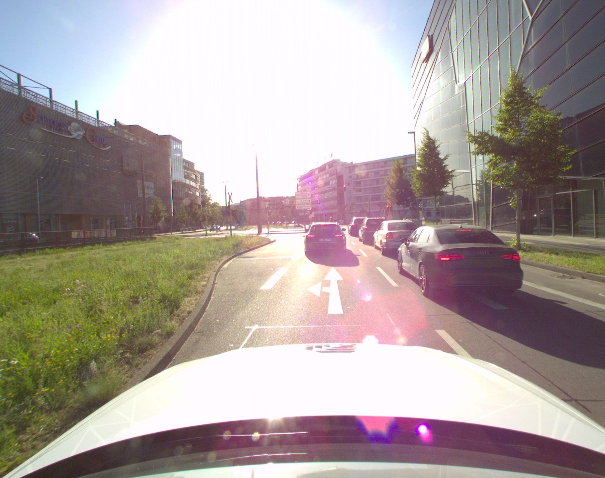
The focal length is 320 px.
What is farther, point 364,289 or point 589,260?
point 589,260

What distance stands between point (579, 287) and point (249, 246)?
50.0 ft

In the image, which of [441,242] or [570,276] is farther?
[570,276]

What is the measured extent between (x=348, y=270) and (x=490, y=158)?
747 centimetres

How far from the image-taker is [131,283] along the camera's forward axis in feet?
24.5

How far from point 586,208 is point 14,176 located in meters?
66.2

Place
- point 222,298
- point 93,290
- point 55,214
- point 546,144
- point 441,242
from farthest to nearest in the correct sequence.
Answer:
point 55,214, point 546,144, point 93,290, point 222,298, point 441,242

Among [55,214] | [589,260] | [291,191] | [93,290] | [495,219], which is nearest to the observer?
[93,290]

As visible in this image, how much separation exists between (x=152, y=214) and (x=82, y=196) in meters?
12.5

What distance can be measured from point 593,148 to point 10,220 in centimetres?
6564

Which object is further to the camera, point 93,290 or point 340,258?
point 340,258

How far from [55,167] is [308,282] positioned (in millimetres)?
65075

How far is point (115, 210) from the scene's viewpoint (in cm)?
7118

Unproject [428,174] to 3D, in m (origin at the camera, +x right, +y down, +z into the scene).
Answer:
(8.53, -4.27, 20.66)

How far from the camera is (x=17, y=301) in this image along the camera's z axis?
19.7 feet

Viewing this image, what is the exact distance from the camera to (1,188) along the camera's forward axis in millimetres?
47491

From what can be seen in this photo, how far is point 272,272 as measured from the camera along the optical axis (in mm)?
9399

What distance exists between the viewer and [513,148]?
10789mm

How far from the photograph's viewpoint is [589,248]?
1077 cm

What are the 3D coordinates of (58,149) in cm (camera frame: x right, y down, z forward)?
(-4187, -1528, 5776)

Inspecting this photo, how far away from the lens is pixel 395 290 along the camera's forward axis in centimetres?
669

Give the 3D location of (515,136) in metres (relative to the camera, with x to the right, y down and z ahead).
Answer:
(7.67, -3.64, 10.74)

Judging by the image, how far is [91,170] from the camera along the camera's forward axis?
209 feet
